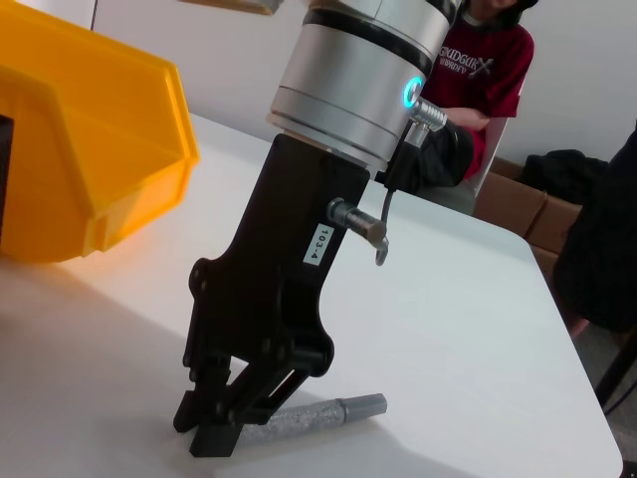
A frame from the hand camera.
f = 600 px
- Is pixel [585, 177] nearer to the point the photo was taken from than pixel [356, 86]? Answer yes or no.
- No
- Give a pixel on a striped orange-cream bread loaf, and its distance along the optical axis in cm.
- I don't see any striped orange-cream bread loaf in this image.
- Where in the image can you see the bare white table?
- [478, 329]
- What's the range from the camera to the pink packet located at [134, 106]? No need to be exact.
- I don't see any pink packet in this image.
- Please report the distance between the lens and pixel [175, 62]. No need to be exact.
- Around 79 cm
